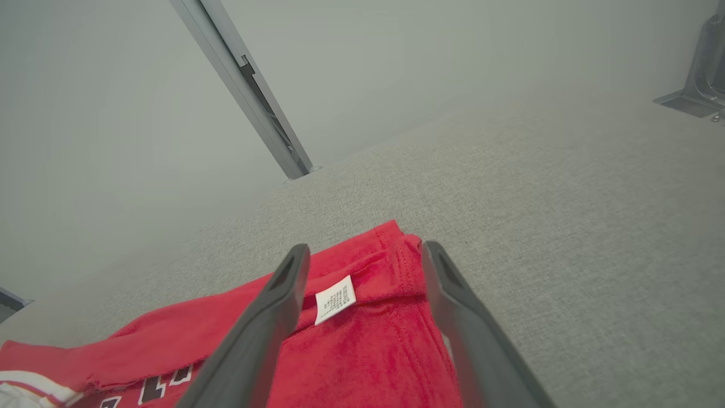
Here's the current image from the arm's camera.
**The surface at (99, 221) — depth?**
About 0.68 m.

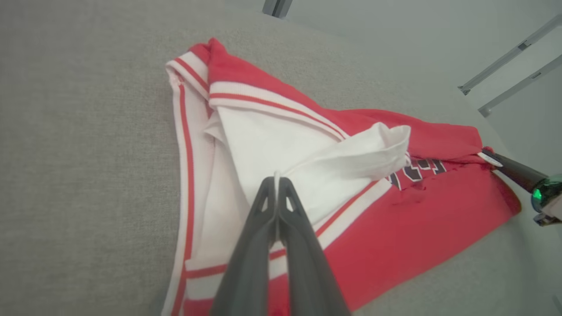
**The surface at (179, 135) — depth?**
About 0.14 m.

